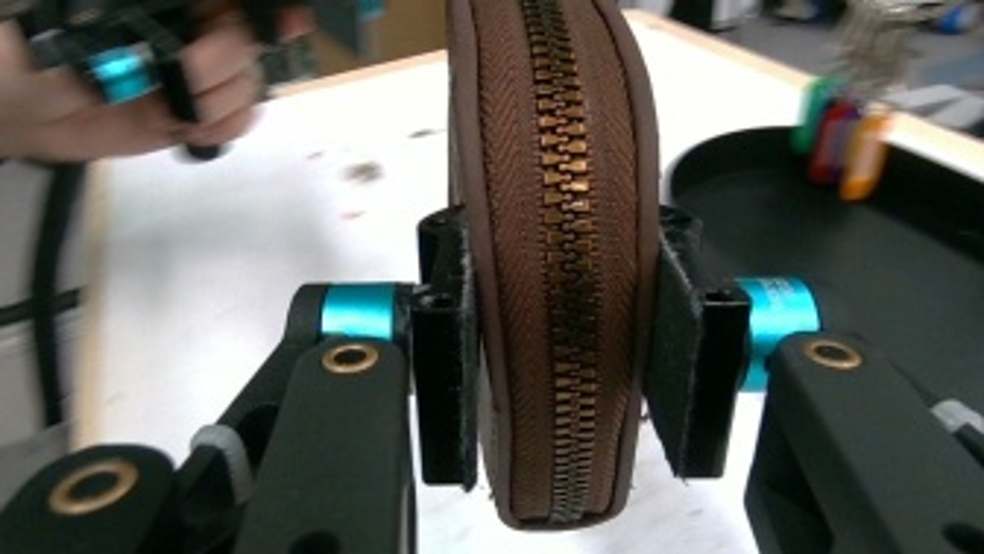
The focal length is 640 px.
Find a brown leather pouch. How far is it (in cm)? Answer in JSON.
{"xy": [552, 104], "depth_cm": 9.2}
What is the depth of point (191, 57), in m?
0.262
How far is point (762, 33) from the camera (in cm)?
255.0
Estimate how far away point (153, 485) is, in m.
0.056
